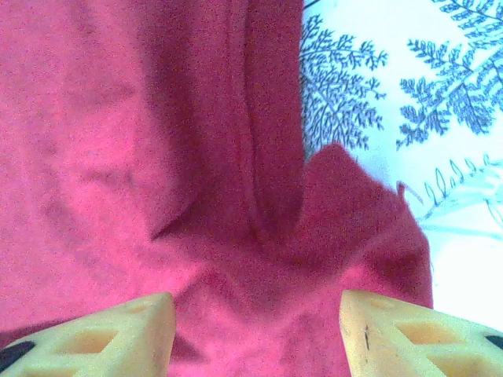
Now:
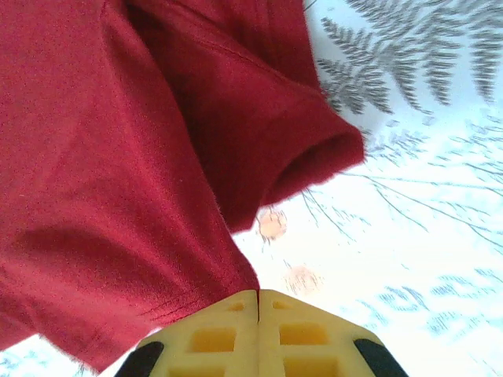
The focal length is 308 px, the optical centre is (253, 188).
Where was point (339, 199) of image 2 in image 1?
[444, 269]
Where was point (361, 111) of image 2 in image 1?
[488, 128]
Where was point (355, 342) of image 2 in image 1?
on the gripper
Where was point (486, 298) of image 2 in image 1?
out of view
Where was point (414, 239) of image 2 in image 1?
out of view
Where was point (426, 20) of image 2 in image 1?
out of view
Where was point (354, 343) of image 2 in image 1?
on the gripper
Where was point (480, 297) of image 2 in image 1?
out of view
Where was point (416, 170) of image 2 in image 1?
out of view
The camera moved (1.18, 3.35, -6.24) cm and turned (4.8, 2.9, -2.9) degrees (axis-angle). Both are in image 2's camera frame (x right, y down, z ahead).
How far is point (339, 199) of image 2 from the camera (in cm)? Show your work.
Same point in image 1: (444, 269)
Lens distortion: small
With the camera's turn undone = (444, 269) rotated by (-4.8, -2.9, 2.9) degrees = (423, 304)
Parallax in y = 304 - 199 = 105 px
Pixels from centre = 304 - 188 = 116 px
Depth = (focal length * move down - pixels from centre * move ahead) / parallax = (308 * 3.35 - 116 * (-6.24)) / 105 = (1031.8 - (-723.84)) / 105 = 1755.64 / 105 = 16.7 cm
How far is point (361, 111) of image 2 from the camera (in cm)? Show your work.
Same point in image 1: (488, 128)
Lens distortion: small
With the camera's turn undone = (488, 128) rotated by (-4.8, -2.9, 2.9) degrees = (464, 167)
Parallax in x = 464 - 361 = 103 px
Pixels from centre = 464 - 253 = 211 px
Depth = (focal length * move right - pixels from centre * move ahead) / parallax = (308 * 1.18 - 211 * (-6.24)) / 103 = (363.44 - (-1316.64)) / 103 = 1680.08 / 103 = 16.3 cm
